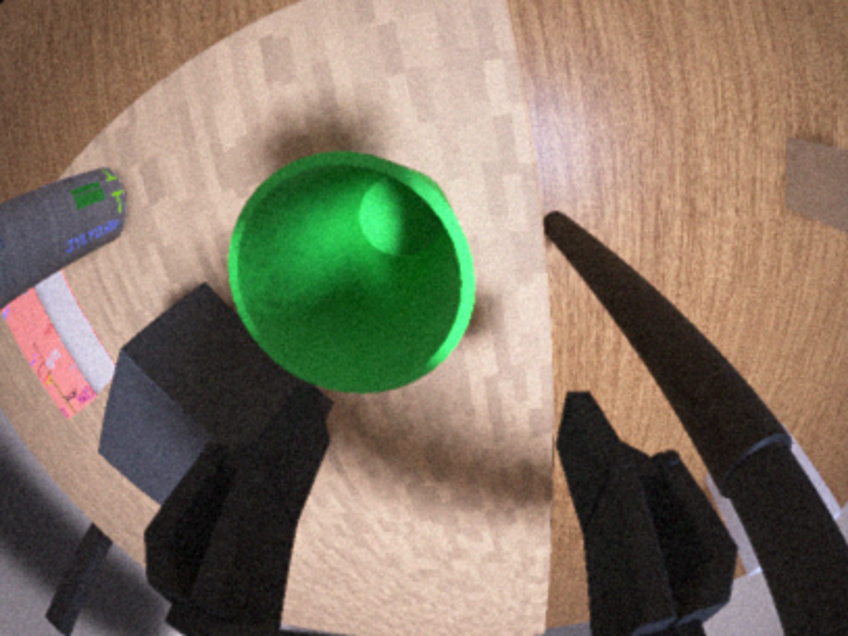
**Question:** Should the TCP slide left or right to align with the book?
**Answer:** Left.

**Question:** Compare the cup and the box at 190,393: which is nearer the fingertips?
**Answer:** The cup.

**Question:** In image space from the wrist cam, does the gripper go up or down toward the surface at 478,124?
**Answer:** Up.

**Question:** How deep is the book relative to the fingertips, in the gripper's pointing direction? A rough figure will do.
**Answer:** 63 mm.

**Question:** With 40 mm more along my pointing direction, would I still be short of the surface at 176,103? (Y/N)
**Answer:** Y.

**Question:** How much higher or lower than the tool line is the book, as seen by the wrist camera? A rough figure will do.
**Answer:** Up by 4 mm.

